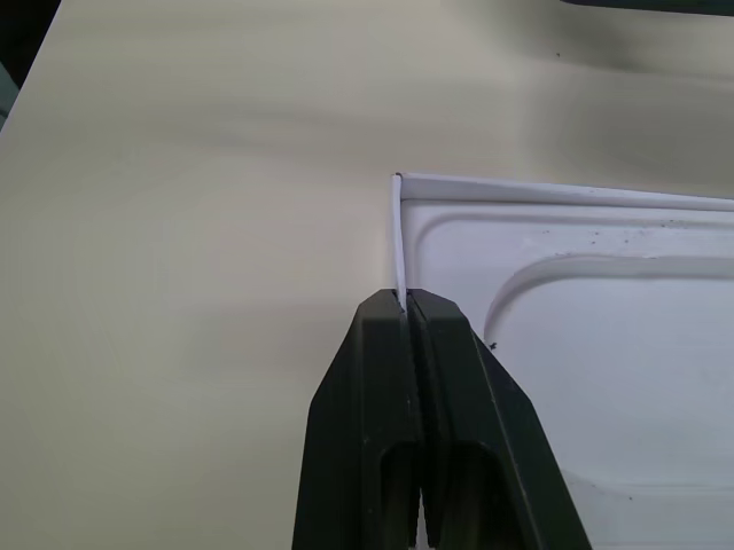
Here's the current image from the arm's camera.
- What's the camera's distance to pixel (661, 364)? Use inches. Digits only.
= 4.3
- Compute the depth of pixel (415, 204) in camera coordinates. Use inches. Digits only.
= 4.6
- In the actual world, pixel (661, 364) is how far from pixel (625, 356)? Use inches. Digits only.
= 0.4
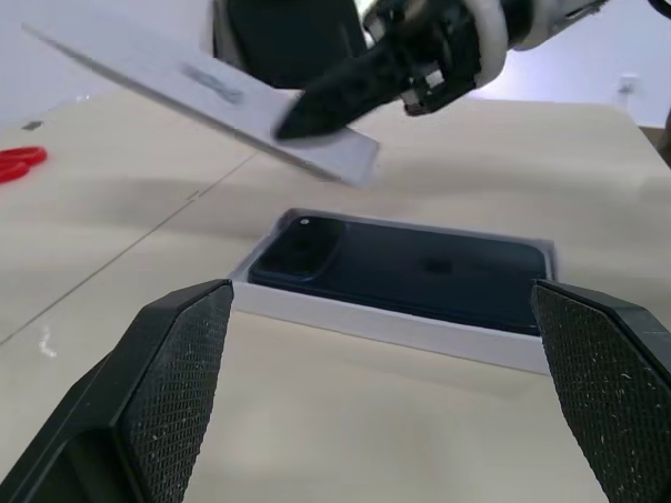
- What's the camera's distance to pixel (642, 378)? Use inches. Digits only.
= 2.5
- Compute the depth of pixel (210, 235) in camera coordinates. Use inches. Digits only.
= 12.6
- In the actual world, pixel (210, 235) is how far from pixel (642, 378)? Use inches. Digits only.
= 11.4
